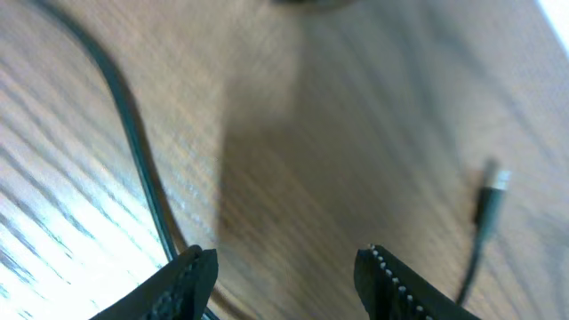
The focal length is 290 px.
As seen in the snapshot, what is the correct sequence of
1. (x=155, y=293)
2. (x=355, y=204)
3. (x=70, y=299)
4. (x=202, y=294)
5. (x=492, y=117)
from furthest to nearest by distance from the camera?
1. (x=492, y=117)
2. (x=355, y=204)
3. (x=70, y=299)
4. (x=202, y=294)
5. (x=155, y=293)

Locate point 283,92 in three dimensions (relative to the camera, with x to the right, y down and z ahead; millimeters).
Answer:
(-2, -35, 151)

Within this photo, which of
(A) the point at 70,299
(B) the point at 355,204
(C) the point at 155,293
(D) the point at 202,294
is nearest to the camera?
(C) the point at 155,293

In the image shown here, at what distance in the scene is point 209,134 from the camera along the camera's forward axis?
0.464 ft

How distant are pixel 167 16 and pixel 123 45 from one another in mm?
25

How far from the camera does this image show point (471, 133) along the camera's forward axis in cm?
18.5

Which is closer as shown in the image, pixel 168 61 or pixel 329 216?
pixel 168 61

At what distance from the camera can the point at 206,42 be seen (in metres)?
0.14

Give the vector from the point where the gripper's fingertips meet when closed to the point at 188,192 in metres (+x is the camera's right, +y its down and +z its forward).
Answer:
(-0.046, -0.018, 0.044)

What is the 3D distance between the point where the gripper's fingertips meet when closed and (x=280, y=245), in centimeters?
5.8

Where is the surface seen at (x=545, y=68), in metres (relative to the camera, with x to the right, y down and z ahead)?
(0.182, -0.065, 0.202)

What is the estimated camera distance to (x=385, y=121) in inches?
6.61

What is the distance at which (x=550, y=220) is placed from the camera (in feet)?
0.67

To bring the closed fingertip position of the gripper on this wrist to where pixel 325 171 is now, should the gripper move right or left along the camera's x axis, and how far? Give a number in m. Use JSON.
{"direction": "right", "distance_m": 0.022}

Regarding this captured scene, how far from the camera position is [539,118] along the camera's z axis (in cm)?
20.1

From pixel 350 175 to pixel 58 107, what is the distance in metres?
0.14

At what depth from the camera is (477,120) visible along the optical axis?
186mm

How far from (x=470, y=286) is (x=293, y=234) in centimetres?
12.8

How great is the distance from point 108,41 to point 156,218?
0.08 meters

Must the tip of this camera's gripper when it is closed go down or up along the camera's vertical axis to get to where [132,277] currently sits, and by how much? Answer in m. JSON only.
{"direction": "down", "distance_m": 0.020}

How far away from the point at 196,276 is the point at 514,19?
0.25 m

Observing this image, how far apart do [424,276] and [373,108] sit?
0.11m

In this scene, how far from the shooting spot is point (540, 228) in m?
0.20

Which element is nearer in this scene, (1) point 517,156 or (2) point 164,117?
(2) point 164,117

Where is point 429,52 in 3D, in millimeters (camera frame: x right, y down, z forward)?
(87, -67, 176)

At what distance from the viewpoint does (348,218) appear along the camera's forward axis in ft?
0.53

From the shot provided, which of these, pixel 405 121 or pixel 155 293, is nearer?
pixel 155 293
